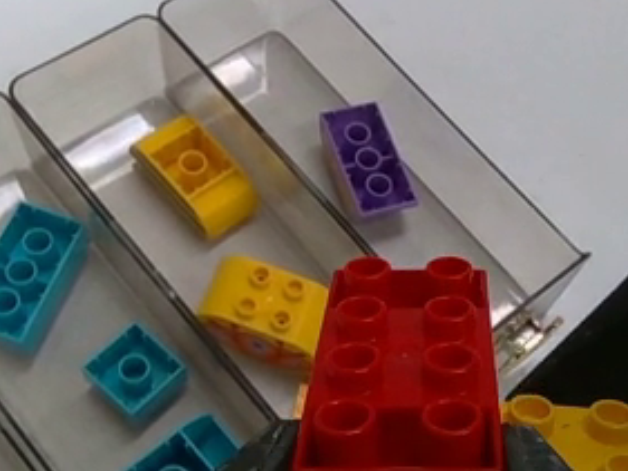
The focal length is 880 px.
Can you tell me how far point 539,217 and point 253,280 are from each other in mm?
141

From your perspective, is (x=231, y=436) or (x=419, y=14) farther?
(x=419, y=14)

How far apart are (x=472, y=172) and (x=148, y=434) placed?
0.21 meters

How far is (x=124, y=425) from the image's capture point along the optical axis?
401mm

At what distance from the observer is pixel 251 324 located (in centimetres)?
38.5

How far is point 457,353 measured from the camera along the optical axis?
0.14 m

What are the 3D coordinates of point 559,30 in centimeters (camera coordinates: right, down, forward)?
(15.0, -12.5, 53.5)

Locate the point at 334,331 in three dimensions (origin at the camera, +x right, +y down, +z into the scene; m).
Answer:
(0.004, 0.017, 0.158)

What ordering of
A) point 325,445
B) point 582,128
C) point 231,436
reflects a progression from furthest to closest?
point 582,128 → point 231,436 → point 325,445

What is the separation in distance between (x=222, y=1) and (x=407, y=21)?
117 millimetres

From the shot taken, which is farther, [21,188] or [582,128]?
[582,128]

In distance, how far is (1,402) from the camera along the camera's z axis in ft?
1.21

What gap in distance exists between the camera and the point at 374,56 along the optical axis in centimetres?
45.5

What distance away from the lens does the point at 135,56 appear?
0.45 metres

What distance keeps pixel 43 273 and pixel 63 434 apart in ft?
0.24

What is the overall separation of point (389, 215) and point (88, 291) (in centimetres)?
15.4

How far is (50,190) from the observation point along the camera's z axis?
0.45 m

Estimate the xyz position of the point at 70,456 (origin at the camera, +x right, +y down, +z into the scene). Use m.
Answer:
(-0.106, 0.098, 0.393)

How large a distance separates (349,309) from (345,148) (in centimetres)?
30.4

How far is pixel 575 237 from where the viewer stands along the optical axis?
0.47m

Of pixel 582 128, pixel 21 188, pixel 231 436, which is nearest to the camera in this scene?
pixel 231 436

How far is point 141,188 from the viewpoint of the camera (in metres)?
0.46
